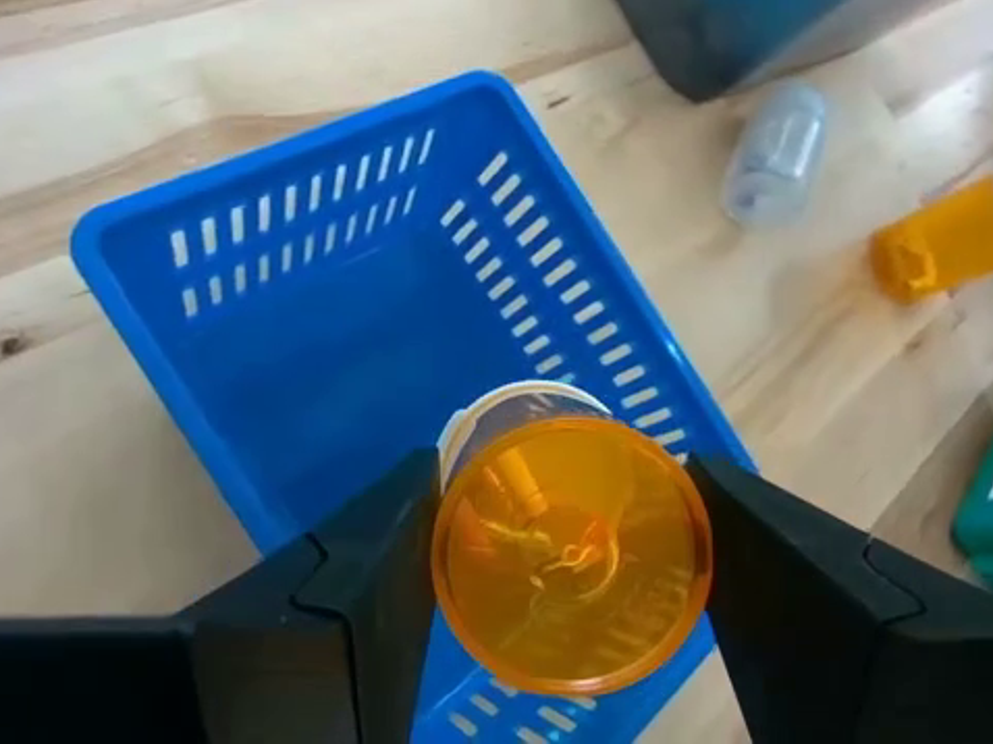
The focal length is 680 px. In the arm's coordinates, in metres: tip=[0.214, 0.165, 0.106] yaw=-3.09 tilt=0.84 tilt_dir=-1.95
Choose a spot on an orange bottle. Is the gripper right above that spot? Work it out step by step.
Orange bottle: at (570, 547)
Spot straight below the gripper: (563, 493)
Gap right in the picture ≈ -0.007 m
Gap up in the picture ≈ -0.011 m
Picture right, in the arm's axes = (cos(yaw), sin(yaw)) = (cos(-3.09), sin(-3.09)) = (-0.999, -0.052)
Picture up, in the arm's axes = (-sin(yaw), cos(yaw)) = (0.052, -0.999)
Move = gap right × picture right + gap up × picture up = -0.007 × (-0.999, -0.052) + (-0.011) × (0.052, -0.999) = (0.006, 0.011) m
Goal = tip + move = (0.214, 0.165) + (0.006, 0.011) = (0.220, 0.176) m
Length of the move = √(0.006² + 0.011²) = 0.013 m
Lined up (within 0.02 m)? 0.013 < 0.02, so yes
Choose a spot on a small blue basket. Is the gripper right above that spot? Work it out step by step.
Small blue basket: at (352, 308)
Spot straight below the gripper: (563, 493)
Gap right in the picture ≈ -0.020 m
Gap up in the picture ≈ 0.073 m
Picture right, in the arm's axes = (cos(yaw), sin(yaw)) = (cos(-3.09), sin(-3.09)) = (-0.999, -0.052)
Picture up, in the arm's axes = (-sin(yaw), cos(yaw)) = (0.052, -0.999)
Move = gap right × picture right + gap up × picture up = -0.020 × (-0.999, -0.052) + 0.073 × (0.052, -0.999) = (0.024, -0.072) m
Goal = tip + move = (0.214, 0.165) + (0.024, -0.072) = (0.238, 0.093) m
Length of the move = √(0.024² + (-0.072)²) = 0.076 m
Lined up (within 0.02 m)? 0.076 ≥ 0.02, so no
